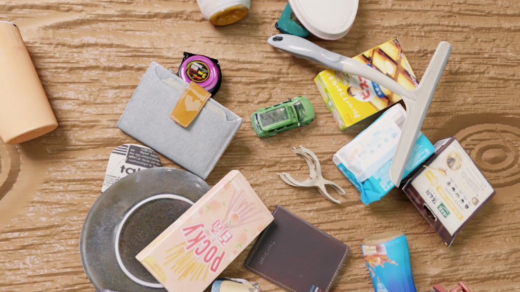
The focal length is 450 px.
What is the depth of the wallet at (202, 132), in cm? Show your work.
Edge pixels: (133, 94), (225, 149)
Real size: about 13.6 cm
Apparent size = sqrt((225 - 133)^2 + (149 - 94)^2) = 107 px
Depth = focal length * real size / apparent size = 450 * 13.6 / 107 = 57.2 cm
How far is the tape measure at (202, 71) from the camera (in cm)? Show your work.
Edge pixels: (178, 68), (221, 81)
Real size: about 5.9 cm
Apparent size = sqrt((221 - 178)^2 + (81 - 68)^2) = 45 px
Depth = focal length * real size / apparent size = 450 * 5.9 / 45 = 59.0 cm
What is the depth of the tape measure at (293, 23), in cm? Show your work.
Edge pixels: (286, 4), (309, 36)
Real size: about 5.7 cm
Apparent size = sqrt((309 - 286)^2 + (36 - 4)^2) = 39 px
Depth = focal length * real size / apparent size = 450 * 5.7 / 39 = 65.8 cm
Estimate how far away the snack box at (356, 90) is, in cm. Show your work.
Edge pixels: (324, 102), (408, 61)
Real size: about 13.8 cm
Apparent size = sqrt((408 - 324)^2 + (102 - 61)^2) = 93 px
Depth = focal length * real size / apparent size = 450 * 13.8 / 93 = 66.8 cm
